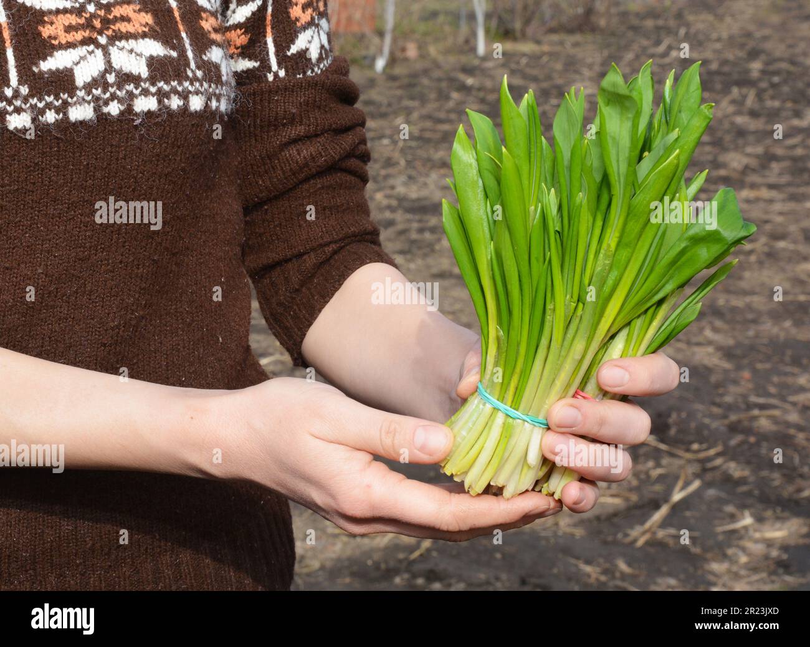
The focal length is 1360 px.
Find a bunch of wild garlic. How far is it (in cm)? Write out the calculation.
Location: (575, 257)
Edges: (478, 490), (650, 62)
Size in pixels = sqrt((650 - 478)^2 + (490 - 62)^2) = 461 px
Actual size: about 22.5 cm
Depth = focal length * actual size / size in pixels = 1360 * 22.5 / 461 = 66.4 cm
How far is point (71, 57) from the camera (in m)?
0.62
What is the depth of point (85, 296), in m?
0.64
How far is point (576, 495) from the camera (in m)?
0.67
